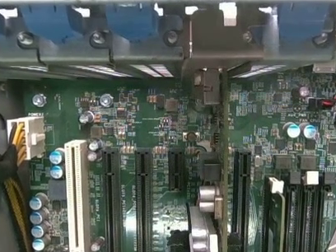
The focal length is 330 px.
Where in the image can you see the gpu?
(220, 180)

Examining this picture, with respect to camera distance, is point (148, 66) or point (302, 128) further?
point (302, 128)

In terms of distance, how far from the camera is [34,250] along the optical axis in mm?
215

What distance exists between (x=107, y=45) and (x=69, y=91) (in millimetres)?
121

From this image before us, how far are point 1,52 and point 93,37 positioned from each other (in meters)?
0.027

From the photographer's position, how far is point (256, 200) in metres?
0.204

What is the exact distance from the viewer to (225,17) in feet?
0.290

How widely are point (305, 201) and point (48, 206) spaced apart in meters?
0.164

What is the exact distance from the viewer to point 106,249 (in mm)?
212

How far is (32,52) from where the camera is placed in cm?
9.4

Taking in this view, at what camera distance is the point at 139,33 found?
0.084 metres

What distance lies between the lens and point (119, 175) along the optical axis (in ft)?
0.681

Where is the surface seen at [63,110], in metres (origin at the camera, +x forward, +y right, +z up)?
(0.207, -0.065, 0.010)

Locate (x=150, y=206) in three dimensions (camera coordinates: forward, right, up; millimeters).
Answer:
(208, -11, -52)

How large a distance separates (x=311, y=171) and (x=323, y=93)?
4.9cm

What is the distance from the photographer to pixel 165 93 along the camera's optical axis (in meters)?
0.202

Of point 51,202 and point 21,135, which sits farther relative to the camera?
point 51,202

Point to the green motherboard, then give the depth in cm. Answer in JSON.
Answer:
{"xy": [162, 123], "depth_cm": 20.4}
